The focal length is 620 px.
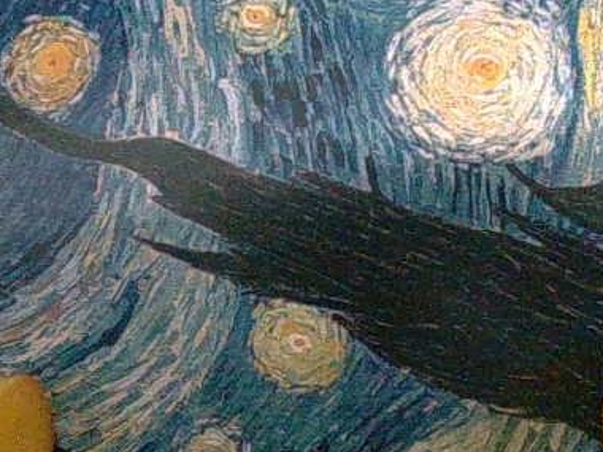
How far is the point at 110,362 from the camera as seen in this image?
0.102 meters

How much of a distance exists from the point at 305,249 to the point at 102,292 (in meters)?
0.034

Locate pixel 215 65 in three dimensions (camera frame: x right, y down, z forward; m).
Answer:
(-0.015, -0.028, 0.106)

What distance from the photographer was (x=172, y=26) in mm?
108

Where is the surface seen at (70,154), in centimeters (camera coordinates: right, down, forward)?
(-4.0, -1.2, 10.6)

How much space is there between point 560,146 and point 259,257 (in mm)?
53

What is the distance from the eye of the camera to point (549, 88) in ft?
0.335

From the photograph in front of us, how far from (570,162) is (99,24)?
85mm

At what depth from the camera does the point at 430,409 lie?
98 mm

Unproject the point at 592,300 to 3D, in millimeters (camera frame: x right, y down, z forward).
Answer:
(46, 12, 99)

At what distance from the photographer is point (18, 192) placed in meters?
0.106

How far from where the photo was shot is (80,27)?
0.357ft

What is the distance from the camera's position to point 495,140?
0.102 m

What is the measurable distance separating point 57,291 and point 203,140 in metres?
0.035

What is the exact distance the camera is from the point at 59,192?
106 millimetres

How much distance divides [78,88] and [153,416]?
0.187 ft

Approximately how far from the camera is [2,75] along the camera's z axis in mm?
109
